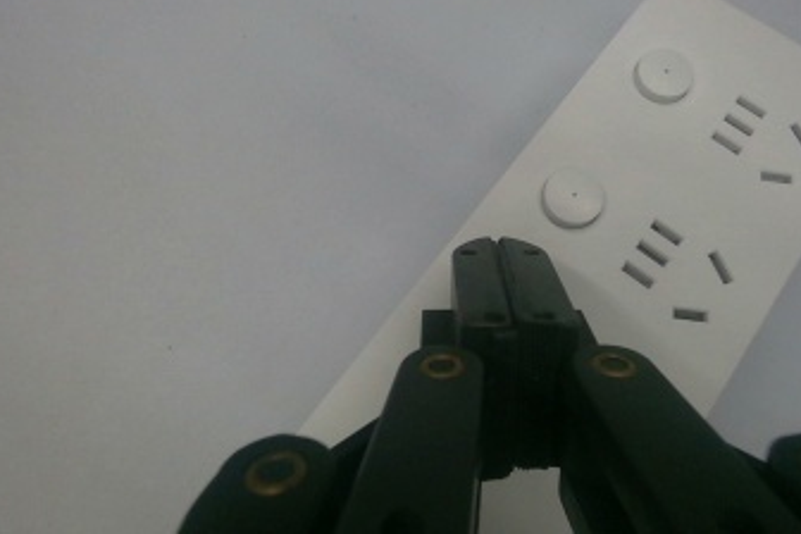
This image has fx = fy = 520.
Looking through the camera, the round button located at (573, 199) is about 4.6 inches away.
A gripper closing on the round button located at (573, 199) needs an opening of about 0.6 inches.
